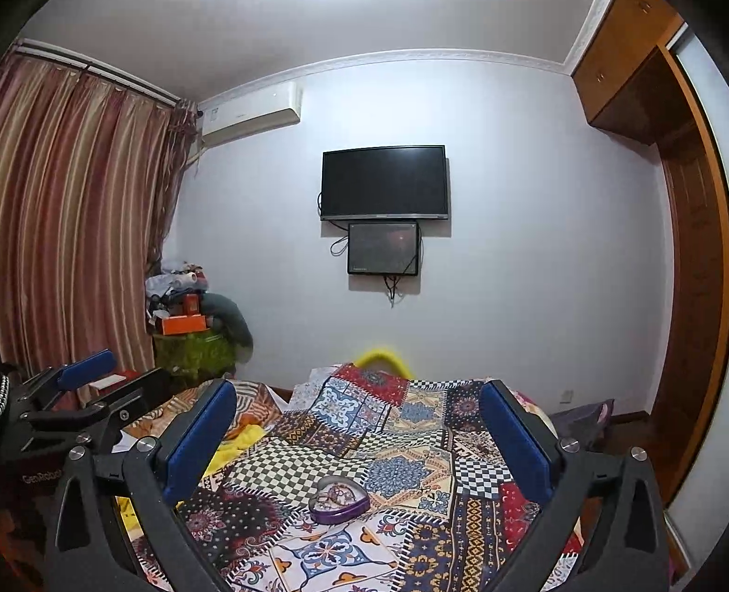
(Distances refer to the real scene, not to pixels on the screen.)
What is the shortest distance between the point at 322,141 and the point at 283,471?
1813mm

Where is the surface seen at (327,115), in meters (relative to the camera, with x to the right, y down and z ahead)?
(-0.235, -1.213, 1.651)

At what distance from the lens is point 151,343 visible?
1541 millimetres

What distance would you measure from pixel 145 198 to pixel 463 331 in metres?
2.385

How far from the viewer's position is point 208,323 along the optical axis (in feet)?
5.257

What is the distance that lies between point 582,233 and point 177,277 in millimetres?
2583

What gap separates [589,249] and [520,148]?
740 millimetres

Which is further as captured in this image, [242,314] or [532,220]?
[242,314]

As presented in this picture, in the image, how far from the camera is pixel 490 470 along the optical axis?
0.462 meters

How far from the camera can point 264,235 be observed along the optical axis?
181.4cm

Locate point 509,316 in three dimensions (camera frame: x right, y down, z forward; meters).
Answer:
(0.829, 0.110, 1.493)

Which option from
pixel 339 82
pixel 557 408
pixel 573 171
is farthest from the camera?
pixel 339 82

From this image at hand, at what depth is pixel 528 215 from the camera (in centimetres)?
142.2

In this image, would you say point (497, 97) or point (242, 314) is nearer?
point (497, 97)

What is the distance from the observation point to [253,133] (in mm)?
1793

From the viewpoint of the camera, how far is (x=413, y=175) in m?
1.496

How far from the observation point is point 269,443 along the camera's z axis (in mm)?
582

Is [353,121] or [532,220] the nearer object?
[532,220]

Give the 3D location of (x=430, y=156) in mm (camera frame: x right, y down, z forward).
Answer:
(374, -784, 1466)

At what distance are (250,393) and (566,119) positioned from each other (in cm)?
245.0

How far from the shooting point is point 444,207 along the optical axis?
1.475 meters

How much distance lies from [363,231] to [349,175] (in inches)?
13.98

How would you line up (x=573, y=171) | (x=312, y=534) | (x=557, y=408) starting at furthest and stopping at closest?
(x=557, y=408), (x=573, y=171), (x=312, y=534)
